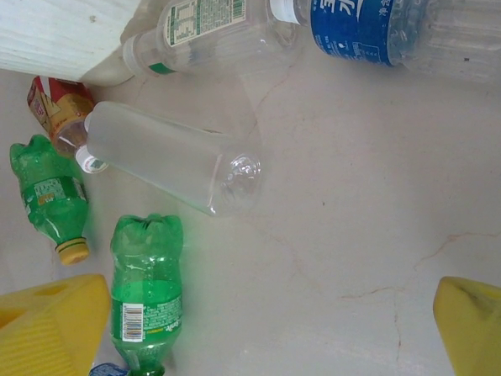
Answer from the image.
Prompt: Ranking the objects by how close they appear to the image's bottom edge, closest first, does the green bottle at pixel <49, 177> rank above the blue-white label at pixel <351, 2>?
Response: yes

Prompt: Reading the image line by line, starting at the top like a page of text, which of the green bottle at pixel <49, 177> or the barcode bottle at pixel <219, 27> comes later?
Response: the green bottle

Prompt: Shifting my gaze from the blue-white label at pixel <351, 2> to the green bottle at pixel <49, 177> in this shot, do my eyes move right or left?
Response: left

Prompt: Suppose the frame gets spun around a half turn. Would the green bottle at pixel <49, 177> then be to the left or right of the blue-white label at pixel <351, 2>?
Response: right

